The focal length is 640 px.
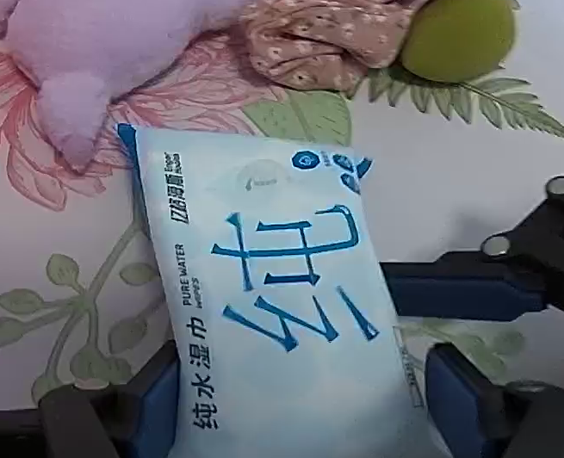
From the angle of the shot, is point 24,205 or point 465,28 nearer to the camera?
point 24,205

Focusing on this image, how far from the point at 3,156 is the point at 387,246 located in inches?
5.18

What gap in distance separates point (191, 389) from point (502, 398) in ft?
0.225

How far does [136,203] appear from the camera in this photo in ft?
0.659

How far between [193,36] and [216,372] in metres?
0.130

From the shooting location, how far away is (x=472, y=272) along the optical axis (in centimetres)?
16.6

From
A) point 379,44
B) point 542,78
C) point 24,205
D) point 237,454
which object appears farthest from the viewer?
point 542,78

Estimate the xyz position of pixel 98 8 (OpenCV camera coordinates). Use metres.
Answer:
(-0.062, -0.073, 0.200)

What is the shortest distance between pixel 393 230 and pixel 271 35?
8.2cm

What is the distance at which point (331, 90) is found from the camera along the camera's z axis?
0.807 ft

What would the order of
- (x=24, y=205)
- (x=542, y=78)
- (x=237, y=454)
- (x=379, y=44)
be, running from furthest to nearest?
(x=542, y=78), (x=379, y=44), (x=24, y=205), (x=237, y=454)

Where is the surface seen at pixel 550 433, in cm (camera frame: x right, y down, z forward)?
(3.9, 3.0, 8.6)

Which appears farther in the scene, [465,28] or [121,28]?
[465,28]

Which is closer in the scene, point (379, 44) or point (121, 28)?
point (121, 28)

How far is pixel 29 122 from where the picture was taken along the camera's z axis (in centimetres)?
20.9

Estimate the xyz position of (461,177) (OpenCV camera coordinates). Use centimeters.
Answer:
(6.7, -1.9, 23.4)

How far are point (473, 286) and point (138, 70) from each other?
0.128 metres

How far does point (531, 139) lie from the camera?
253 millimetres

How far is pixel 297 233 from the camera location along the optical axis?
0.558ft

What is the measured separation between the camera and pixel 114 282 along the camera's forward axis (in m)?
0.185

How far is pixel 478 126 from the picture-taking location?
9.89 inches

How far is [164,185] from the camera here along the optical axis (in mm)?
173

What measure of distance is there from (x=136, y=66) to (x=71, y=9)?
3.0 centimetres
